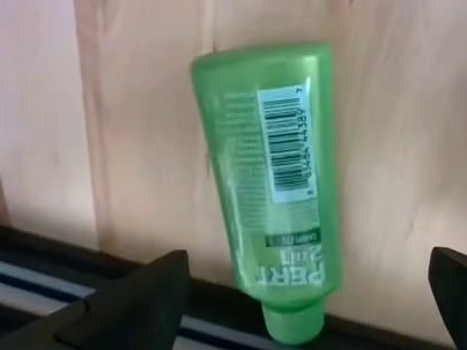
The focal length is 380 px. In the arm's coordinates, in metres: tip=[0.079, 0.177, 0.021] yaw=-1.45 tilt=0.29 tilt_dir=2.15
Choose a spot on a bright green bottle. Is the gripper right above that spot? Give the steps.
Bright green bottle: at (266, 173)
Going straight down, the gripper lands at: (322, 257)
Error right in the picture: about -0.017 m
Error up in the picture: about 0.027 m
Picture right, in the arm's axes = (cos(yaw), sin(yaw)) = (cos(-1.45), sin(-1.45)) = (0.121, -0.993)
Picture up, in the arm's axes = (-sin(yaw), cos(yaw)) = (0.993, 0.121)
Move = error right * picture right + error up * picture up = -0.017 * (0.121, -0.993) + 0.027 * (0.993, 0.121) = (0.025, 0.020) m
Goal = tip + move = (0.079, 0.177) + (0.025, 0.020) = (0.104, 0.197) m
Length of the move = sqrt(0.025^2 + 0.020^2) = 0.032 m
Lined up (within 0.02 m)? 0.032 >= 0.02, so no
